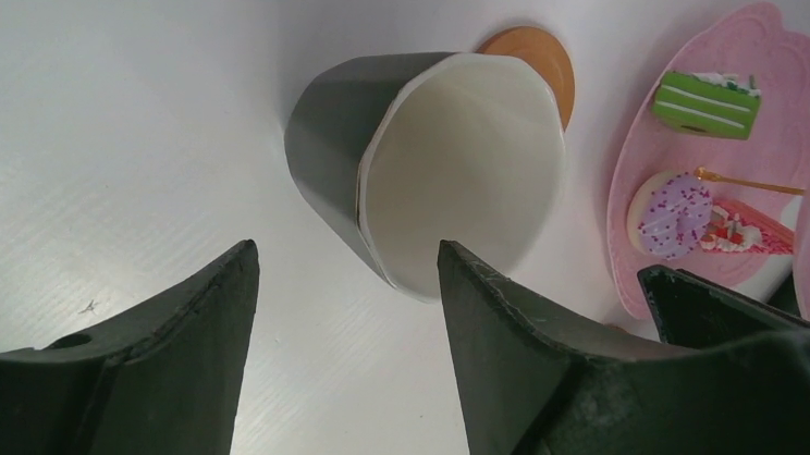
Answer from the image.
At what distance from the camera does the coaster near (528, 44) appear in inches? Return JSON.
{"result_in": 10.9}
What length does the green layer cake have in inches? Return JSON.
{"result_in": 2.7}
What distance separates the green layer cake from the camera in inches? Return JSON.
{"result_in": 12.4}
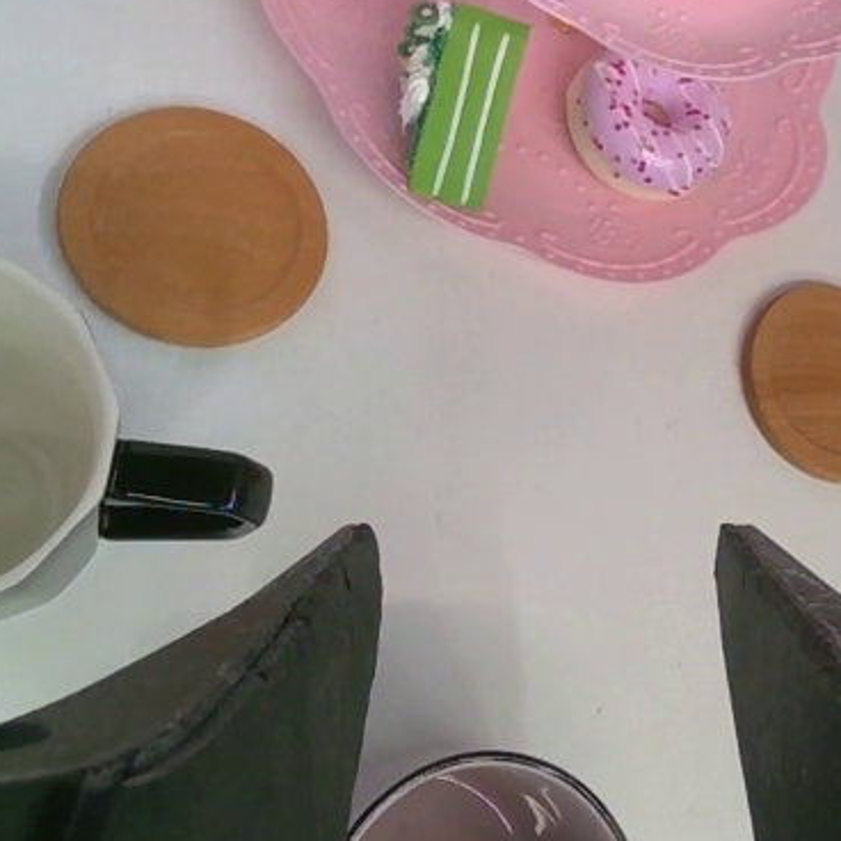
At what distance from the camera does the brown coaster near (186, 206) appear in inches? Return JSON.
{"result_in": 13.6}
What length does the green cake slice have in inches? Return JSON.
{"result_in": 2.7}
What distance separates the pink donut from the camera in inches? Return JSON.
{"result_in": 15.8}
